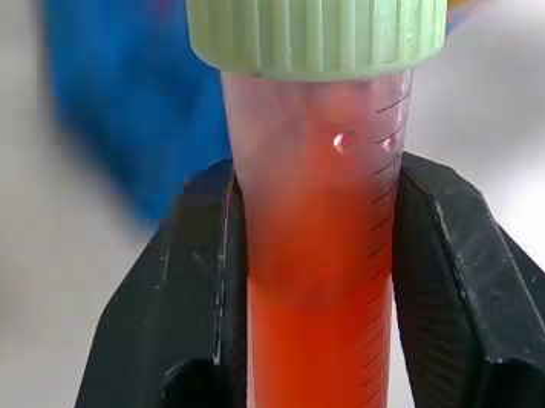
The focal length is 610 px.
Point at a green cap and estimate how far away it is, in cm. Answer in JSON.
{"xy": [310, 5], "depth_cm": 6.8}
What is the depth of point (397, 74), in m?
0.075
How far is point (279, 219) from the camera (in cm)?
8.2
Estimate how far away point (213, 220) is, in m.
0.076
